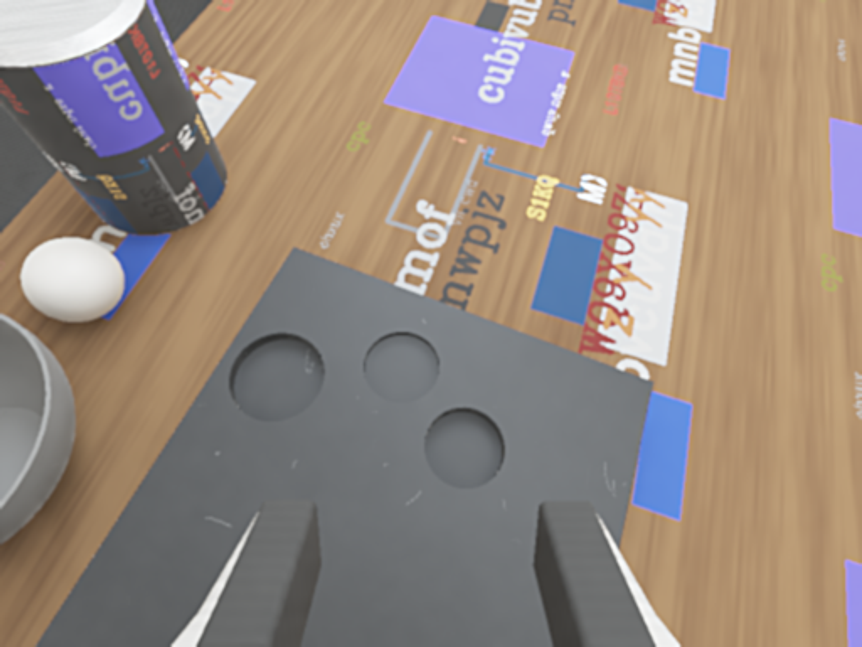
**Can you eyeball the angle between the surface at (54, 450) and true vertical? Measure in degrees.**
9°

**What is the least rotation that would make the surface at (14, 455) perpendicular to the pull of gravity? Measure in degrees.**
0°

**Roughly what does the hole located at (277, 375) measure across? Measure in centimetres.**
4.1 centimeters

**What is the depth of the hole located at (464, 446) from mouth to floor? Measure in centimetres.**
0.7 centimeters

